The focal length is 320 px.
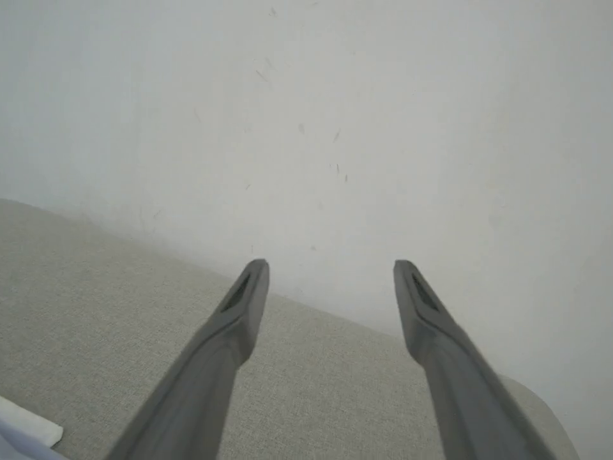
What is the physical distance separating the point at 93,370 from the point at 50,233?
35.7 cm

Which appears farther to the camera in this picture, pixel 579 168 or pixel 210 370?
pixel 579 168

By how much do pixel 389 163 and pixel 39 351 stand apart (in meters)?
0.52

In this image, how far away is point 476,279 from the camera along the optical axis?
54.2 centimetres

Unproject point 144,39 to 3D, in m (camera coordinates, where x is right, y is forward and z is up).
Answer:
(-0.294, 0.619, 0.346)

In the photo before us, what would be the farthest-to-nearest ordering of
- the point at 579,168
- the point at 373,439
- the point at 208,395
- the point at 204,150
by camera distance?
1. the point at 204,150
2. the point at 579,168
3. the point at 373,439
4. the point at 208,395

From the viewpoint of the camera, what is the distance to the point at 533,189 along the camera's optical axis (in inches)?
18.80

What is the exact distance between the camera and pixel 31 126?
2.499 ft

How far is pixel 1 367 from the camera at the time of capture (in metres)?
0.29

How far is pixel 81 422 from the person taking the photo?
25.4cm

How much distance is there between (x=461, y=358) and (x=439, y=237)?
0.52 meters

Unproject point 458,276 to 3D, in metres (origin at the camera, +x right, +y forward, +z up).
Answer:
(0.279, 0.551, -0.084)

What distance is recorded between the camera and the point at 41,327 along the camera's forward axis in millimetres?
341

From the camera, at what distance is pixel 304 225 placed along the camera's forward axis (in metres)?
0.62

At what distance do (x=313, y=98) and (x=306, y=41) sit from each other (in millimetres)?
84

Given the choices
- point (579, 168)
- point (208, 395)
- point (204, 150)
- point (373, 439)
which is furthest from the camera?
point (204, 150)

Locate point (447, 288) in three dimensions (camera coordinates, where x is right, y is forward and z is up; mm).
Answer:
(263, 561, -108)

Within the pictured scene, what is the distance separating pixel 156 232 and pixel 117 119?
9.45 inches

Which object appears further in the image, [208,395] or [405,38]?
[405,38]

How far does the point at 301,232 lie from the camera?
2.050ft

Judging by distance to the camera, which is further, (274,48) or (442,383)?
(274,48)

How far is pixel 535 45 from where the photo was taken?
432 millimetres

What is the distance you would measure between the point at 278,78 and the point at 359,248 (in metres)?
0.33
